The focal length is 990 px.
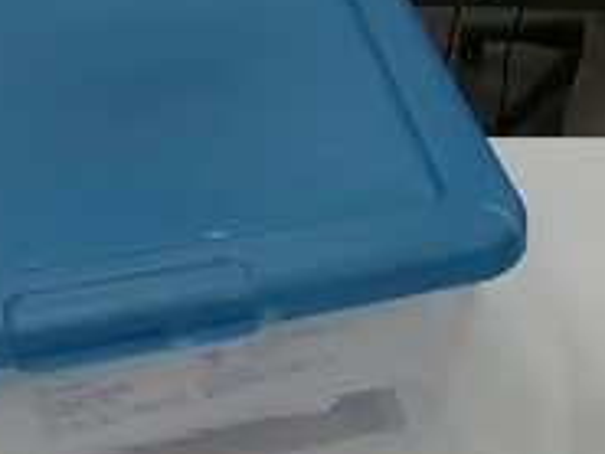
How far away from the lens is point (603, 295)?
60.0 cm

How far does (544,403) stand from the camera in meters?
0.548

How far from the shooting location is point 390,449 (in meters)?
0.475

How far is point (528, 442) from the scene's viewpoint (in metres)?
0.531

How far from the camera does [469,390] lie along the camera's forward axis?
554 mm

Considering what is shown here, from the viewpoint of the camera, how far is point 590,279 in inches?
24.04
